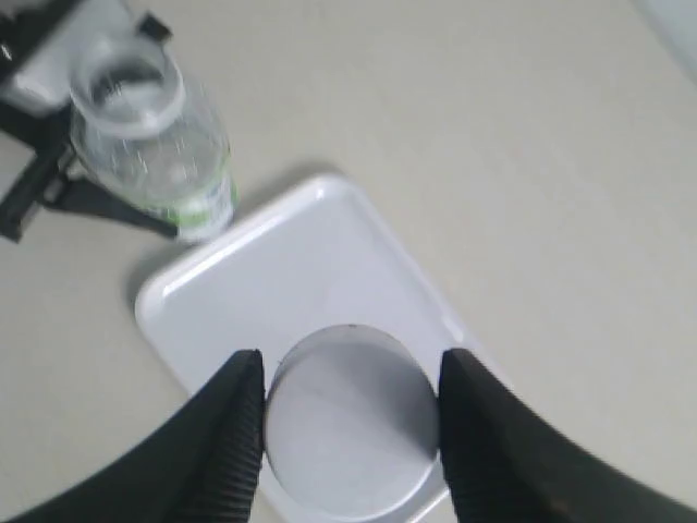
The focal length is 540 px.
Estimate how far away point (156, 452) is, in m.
0.076
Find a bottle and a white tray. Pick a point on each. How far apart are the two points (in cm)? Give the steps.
Bottle: pixel (148, 138), depth ≈ 22.4 cm
White tray: pixel (313, 262), depth ≈ 41.9 cm
Gap across the image ≈ 8.1 cm
Depth gap = 41.9 − 22.4 = 19.5 cm
Total distance = √(gap across the image² + depth gap²) = √(8.1² + 19.5²) = 21.1 cm
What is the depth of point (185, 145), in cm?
24.0
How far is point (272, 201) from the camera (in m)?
0.421
